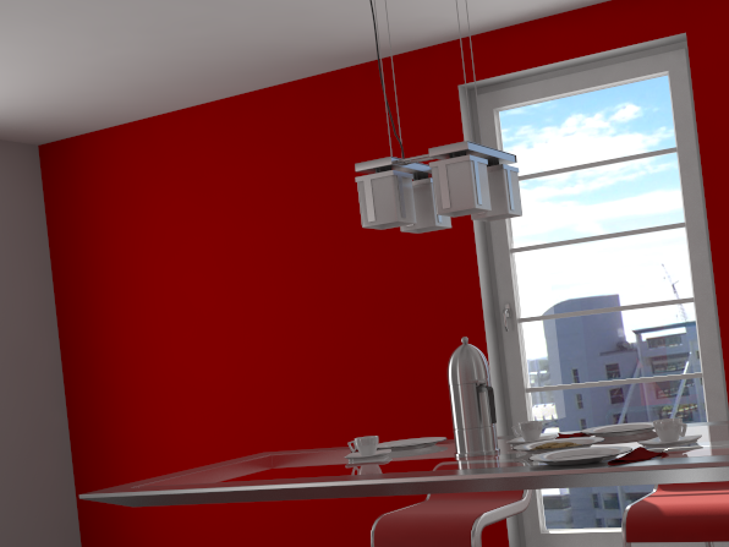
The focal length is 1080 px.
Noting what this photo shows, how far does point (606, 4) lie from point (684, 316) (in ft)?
4.31

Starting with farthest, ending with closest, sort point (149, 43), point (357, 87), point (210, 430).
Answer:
point (210, 430) → point (357, 87) → point (149, 43)

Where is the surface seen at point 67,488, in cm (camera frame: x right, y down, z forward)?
(-159, 116, 584)

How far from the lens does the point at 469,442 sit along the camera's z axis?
256 cm

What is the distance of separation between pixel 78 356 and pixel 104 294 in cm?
38

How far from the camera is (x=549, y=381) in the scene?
468cm

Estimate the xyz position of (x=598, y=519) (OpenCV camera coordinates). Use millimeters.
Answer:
(1006, 1055, 4562)

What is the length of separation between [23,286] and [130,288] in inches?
22.7

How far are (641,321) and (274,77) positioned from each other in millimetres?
2027

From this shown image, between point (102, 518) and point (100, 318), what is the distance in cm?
106

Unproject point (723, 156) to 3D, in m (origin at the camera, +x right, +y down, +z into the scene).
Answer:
(1.40, -0.46, 4.21)

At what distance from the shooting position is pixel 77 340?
5883 millimetres

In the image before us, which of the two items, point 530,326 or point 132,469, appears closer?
point 530,326

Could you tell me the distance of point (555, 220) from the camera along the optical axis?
4684 mm

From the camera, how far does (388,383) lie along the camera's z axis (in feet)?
16.2

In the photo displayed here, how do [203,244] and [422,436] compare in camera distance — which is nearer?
[422,436]

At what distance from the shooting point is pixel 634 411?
4494 mm

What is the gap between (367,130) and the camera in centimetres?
501

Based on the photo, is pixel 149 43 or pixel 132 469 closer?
pixel 149 43

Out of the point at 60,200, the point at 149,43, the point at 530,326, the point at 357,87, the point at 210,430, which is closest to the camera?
the point at 149,43

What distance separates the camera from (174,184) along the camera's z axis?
557cm

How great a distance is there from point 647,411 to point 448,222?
203 cm

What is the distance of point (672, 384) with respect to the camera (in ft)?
14.5
